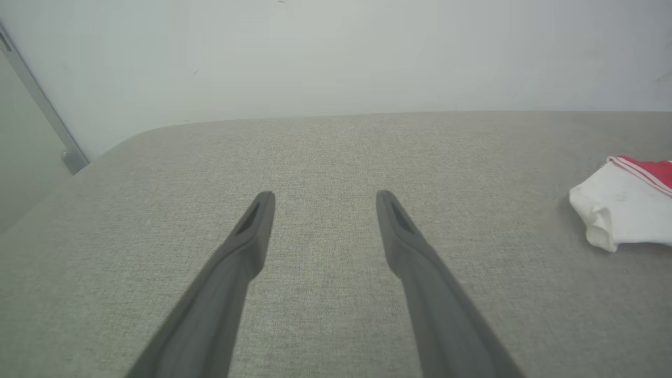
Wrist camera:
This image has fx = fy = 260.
**Question:** Could you estimate how far the point at (113, 186) is from the camera?
**Answer:** about 11.5 in

**Question:** Find the distance between the pale wall located at (336, 52) and the camera.
**Answer:** about 20.6 in

**Question:** So how far away from us is the point at (470, 95) in this picture?
**Answer:** about 22.5 in

**Question:** Is the point at (357, 298) more remote from the camera than the point at (564, 165)? Answer yes or no.
**Answer:** no

**Question:** What margin of depth does the point at (210, 24) have over the point at (149, 174)?
**Answer:** about 7.5 in

**Question:** For this image, determine the depth of the point at (259, 67).
**Answer:** about 21.4 in

